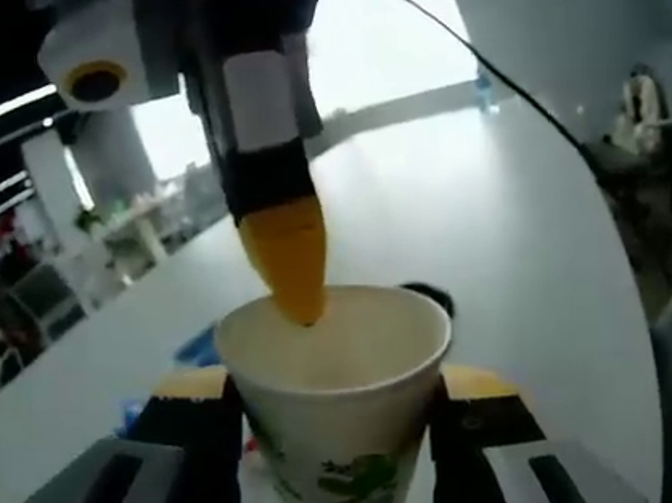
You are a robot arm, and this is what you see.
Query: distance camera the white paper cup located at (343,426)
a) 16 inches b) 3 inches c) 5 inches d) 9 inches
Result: b
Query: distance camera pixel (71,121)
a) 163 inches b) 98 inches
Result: a
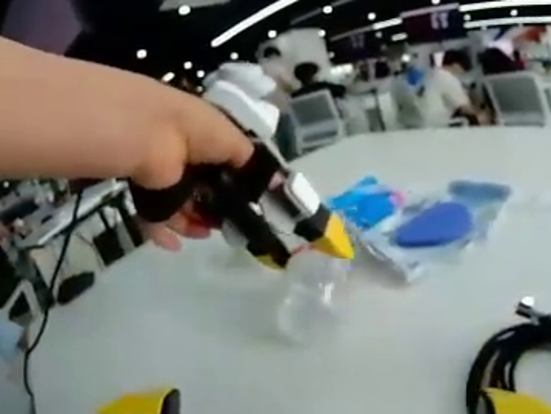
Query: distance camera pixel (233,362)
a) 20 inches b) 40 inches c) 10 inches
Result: c
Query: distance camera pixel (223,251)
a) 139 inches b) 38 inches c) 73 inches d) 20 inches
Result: d
